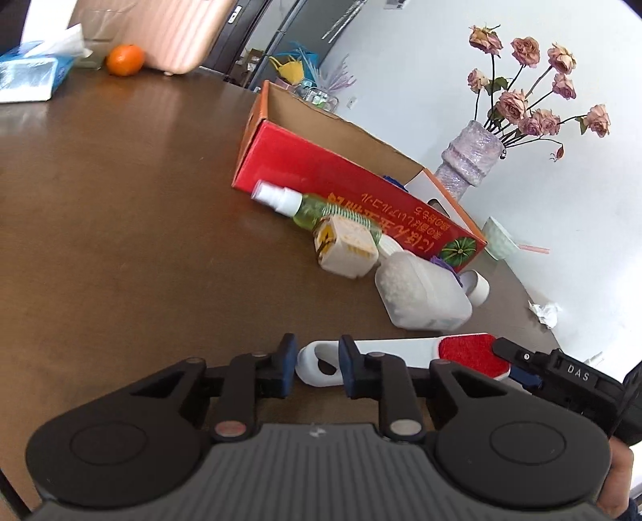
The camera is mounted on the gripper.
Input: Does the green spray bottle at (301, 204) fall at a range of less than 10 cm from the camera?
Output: Nope
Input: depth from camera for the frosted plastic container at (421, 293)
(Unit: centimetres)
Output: The depth is 23.6 cm.
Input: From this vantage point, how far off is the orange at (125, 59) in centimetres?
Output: Roughly 29.8 cm from the viewpoint.
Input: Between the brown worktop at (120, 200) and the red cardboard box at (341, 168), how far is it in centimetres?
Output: roughly 18.6 cm
